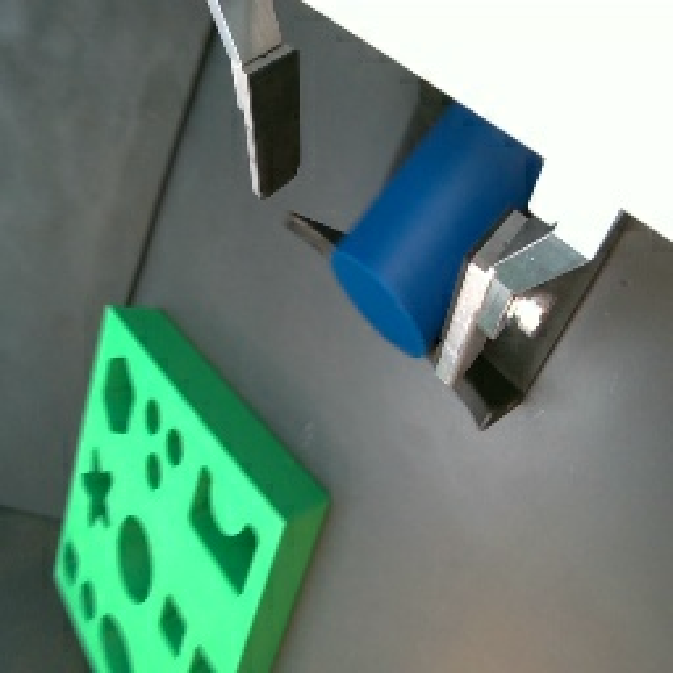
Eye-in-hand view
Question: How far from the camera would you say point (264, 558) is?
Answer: 25.0 centimetres

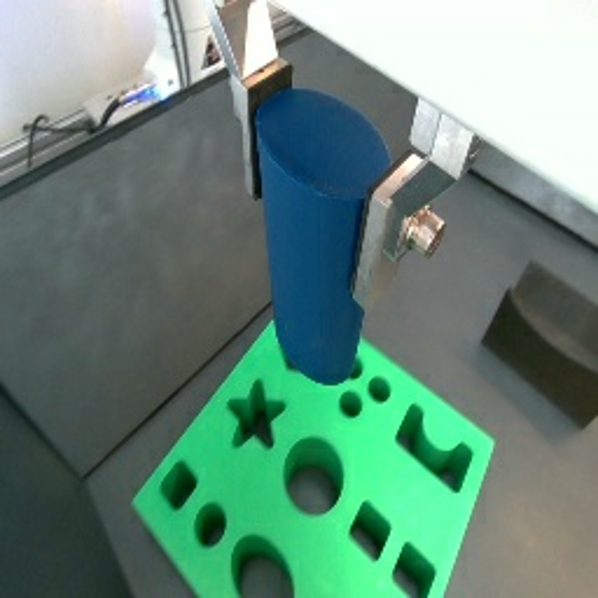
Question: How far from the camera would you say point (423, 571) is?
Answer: 29.5 centimetres

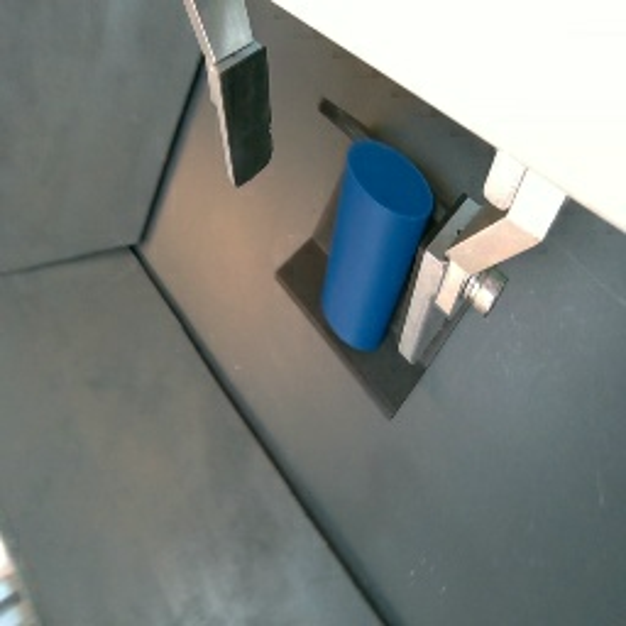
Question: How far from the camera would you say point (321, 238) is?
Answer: 30.8 centimetres

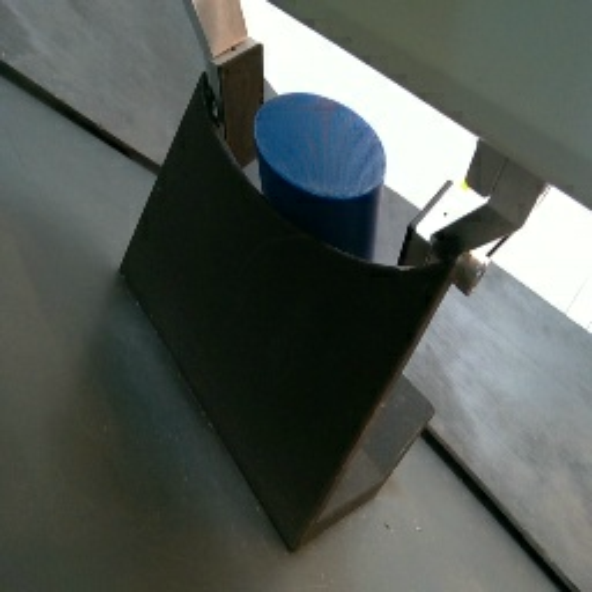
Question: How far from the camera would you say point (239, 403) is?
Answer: 11.9 centimetres

